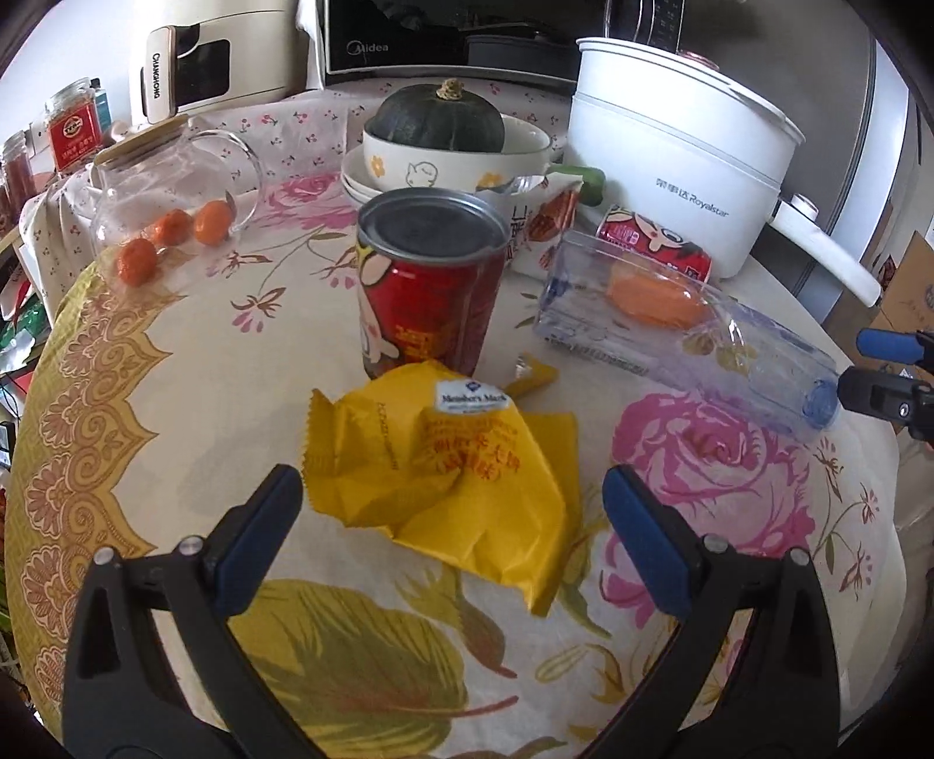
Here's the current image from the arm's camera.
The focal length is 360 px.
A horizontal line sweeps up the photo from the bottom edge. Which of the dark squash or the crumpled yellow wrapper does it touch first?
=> the crumpled yellow wrapper
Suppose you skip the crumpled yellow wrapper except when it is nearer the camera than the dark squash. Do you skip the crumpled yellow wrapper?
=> no
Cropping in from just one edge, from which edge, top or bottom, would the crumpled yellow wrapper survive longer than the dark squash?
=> top
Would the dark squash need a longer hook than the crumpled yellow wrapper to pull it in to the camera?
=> yes
